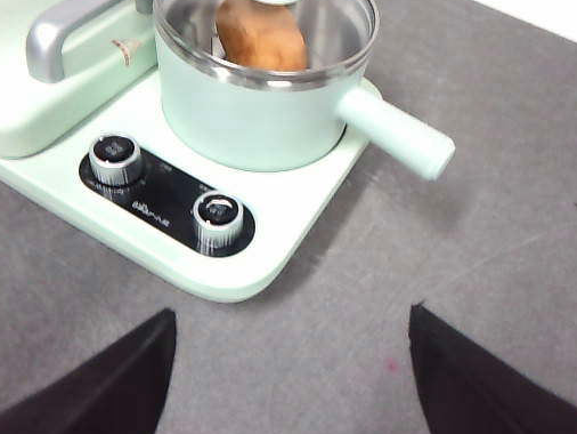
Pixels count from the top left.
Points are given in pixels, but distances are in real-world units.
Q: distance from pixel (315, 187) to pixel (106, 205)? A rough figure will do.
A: About 149 mm.
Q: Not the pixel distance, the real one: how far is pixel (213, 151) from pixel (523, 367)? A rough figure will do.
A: Approximately 280 mm.
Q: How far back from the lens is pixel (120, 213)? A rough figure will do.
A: It's about 347 mm away.
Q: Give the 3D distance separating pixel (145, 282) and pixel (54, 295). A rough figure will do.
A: Best guess: 62 mm.
